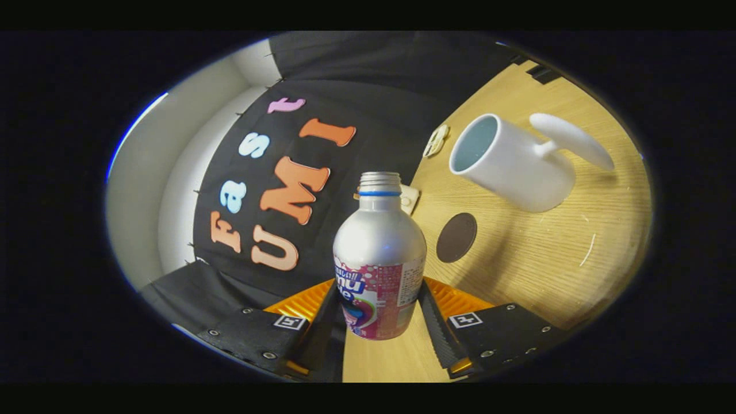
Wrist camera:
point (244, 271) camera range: 771 millimetres
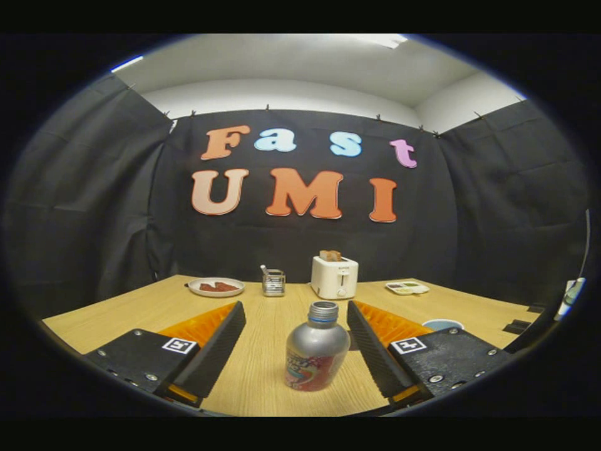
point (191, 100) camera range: 1096 millimetres
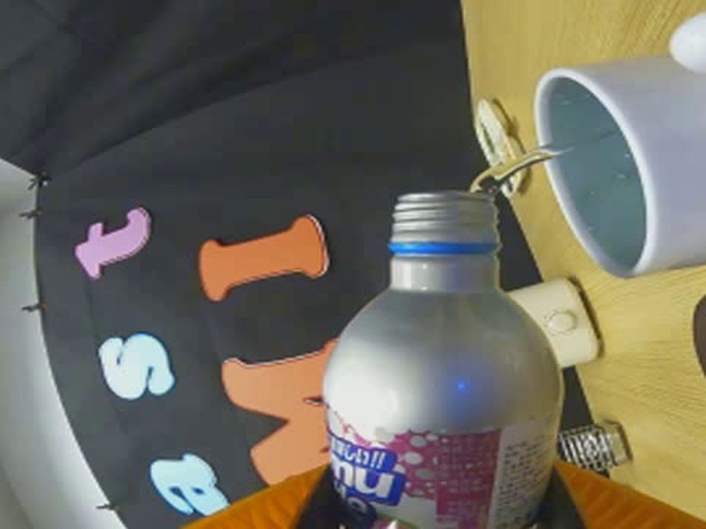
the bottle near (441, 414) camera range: 95 millimetres
